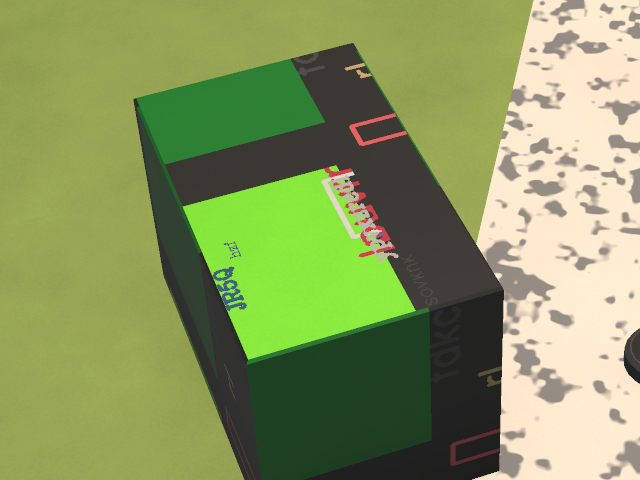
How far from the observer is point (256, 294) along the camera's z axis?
0.44 meters

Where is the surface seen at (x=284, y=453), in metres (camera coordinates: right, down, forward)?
(-0.010, 0.057, 0.448)

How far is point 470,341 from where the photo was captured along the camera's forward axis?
44.3 centimetres

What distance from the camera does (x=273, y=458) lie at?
1.468ft

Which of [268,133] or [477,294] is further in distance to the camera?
[268,133]

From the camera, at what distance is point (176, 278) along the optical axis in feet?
1.70

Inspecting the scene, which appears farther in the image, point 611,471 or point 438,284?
point 611,471

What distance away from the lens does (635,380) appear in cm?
50.6

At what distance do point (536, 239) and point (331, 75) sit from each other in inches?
3.94

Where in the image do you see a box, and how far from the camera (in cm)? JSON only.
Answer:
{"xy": [323, 276], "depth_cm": 44.0}

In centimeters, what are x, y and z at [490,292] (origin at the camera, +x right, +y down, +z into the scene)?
(4.4, 1.4, 43.3)

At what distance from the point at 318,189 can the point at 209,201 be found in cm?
3.1

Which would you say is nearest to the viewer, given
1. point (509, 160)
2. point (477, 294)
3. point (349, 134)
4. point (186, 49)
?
point (477, 294)

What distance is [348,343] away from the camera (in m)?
0.43

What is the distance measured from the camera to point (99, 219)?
57.6 cm

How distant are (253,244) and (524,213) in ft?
0.47

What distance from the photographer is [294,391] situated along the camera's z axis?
433 millimetres

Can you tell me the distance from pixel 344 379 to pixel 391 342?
0.63 inches
